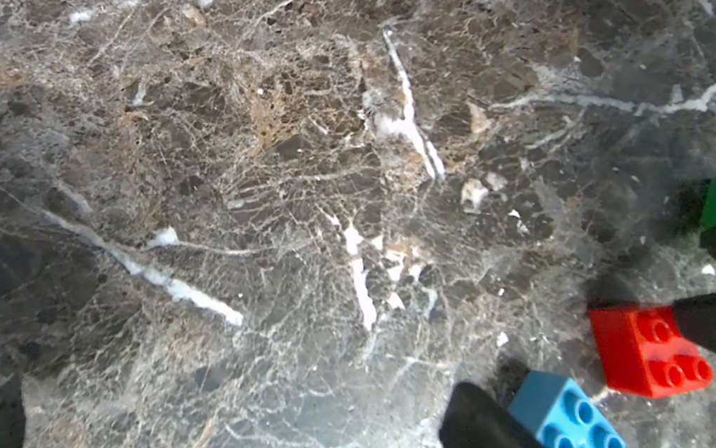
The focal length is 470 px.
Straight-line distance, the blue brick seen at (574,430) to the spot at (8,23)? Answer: About 26.7 cm.
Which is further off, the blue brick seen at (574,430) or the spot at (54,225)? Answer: The blue brick seen at (574,430).
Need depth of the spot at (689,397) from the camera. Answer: About 28.7 cm.
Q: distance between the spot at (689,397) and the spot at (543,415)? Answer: About 10.1 cm.
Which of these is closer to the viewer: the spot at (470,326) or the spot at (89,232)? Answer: The spot at (89,232).
